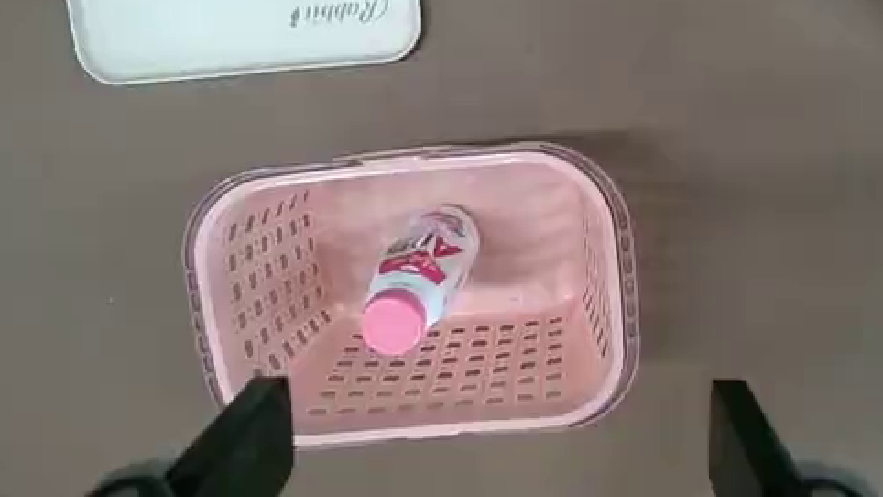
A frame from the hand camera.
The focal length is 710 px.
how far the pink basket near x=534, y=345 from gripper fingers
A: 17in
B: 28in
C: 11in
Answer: A
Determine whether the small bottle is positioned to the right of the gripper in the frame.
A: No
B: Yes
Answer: A
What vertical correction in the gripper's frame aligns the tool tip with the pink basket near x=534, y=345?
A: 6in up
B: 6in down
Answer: B
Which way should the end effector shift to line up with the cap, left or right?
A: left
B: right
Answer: A
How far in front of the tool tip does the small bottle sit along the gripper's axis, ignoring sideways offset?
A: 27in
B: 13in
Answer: B
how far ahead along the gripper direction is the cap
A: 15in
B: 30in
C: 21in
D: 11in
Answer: D
